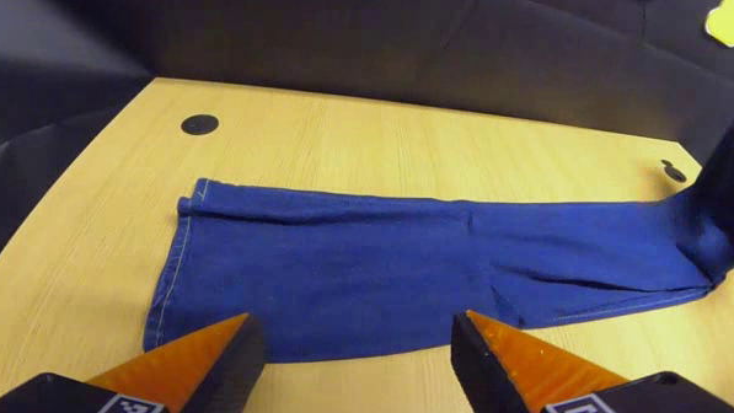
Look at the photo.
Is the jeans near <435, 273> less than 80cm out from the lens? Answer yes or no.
Yes.
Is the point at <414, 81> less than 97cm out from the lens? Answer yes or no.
Yes.
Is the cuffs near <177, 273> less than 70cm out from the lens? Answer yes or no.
Yes.
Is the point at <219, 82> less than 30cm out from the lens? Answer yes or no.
No.
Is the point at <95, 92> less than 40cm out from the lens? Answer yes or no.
No.
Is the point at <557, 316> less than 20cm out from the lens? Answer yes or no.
No.
